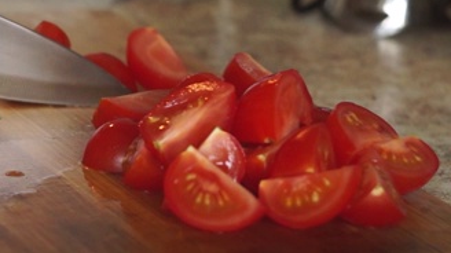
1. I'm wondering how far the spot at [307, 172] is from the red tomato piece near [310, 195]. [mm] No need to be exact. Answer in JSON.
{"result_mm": 10}
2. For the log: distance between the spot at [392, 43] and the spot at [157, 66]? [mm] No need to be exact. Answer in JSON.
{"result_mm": 165}
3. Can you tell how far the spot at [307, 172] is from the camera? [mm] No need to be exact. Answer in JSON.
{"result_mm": 711}
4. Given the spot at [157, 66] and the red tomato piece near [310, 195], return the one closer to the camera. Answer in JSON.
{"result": "red tomato piece near [310, 195]"}
